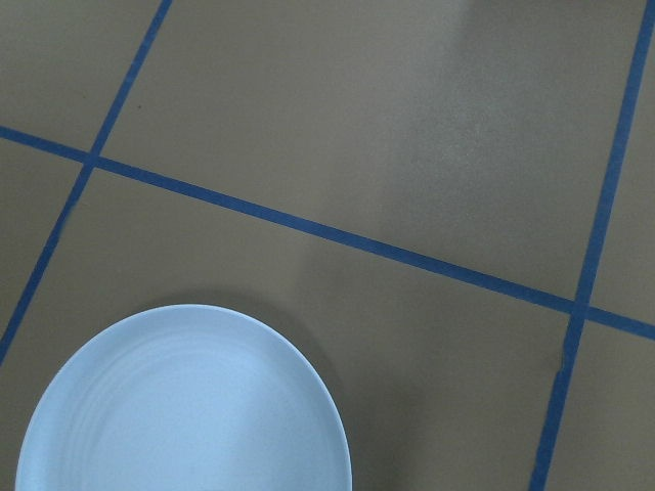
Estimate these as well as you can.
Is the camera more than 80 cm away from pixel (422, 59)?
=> No.
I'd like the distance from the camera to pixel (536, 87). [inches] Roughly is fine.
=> 15
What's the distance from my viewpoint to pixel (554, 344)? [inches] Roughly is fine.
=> 13
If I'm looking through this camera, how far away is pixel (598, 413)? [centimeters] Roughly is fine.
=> 32
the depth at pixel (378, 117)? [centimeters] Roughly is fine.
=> 38
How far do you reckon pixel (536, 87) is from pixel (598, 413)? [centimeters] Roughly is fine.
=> 25
